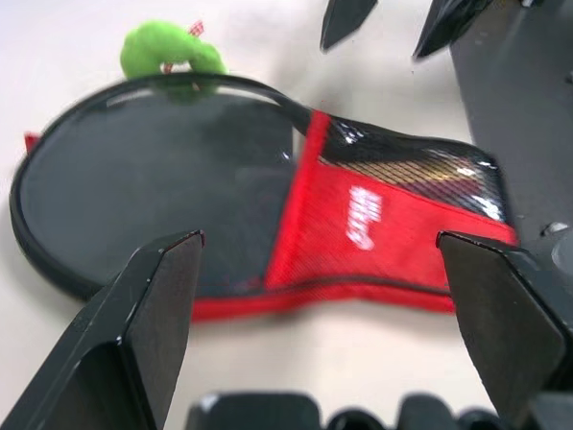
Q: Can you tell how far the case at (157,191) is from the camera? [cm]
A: 20.5
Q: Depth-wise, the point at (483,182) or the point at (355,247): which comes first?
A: point at (355,247)
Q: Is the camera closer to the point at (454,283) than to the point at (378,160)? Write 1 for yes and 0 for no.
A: 1
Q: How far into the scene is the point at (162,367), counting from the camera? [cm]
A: 7.1
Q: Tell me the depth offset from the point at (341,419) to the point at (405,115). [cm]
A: 23.3
